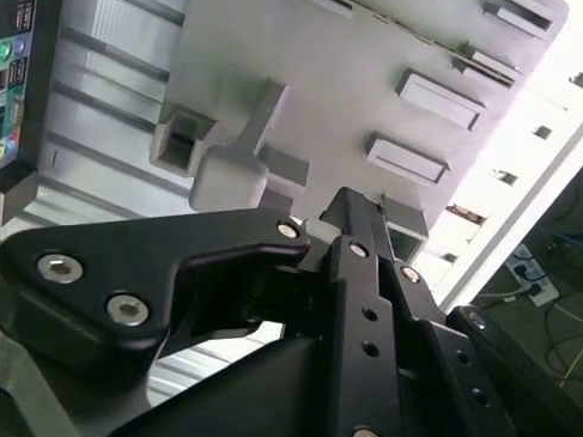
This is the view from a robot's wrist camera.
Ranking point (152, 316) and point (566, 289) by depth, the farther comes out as point (566, 289).
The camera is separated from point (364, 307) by 0.096 metres.
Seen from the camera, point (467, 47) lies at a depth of 0.297 metres.
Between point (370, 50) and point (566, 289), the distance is 1.318 metres.
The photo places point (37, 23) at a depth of 0.307 metres.
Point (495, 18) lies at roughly 0.287 metres from the camera.
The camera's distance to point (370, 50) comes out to 0.304 metres.
